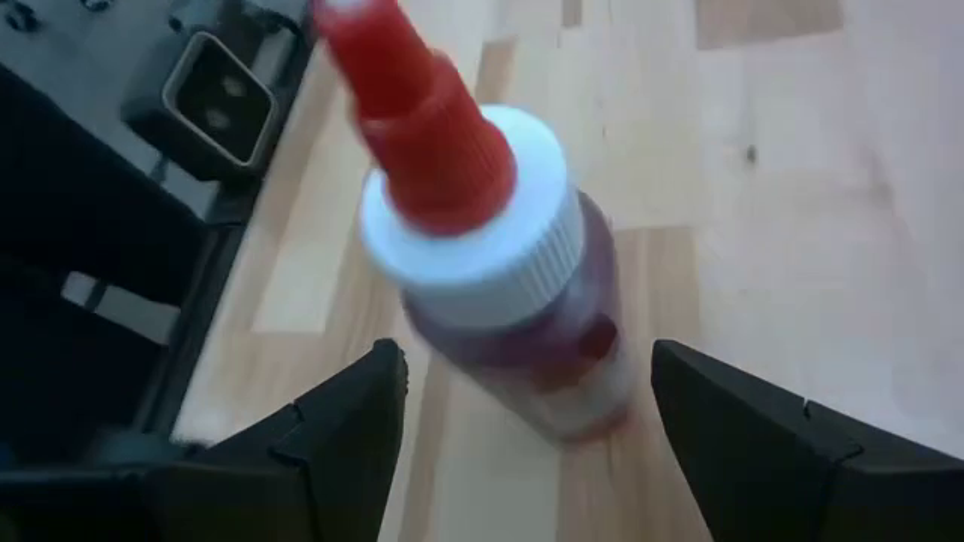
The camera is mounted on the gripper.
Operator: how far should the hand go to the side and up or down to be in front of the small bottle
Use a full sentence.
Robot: To center the small bottle on the tool axis, the gripper moves 1.0 centimetres to the left and 3.9 centimetres up.
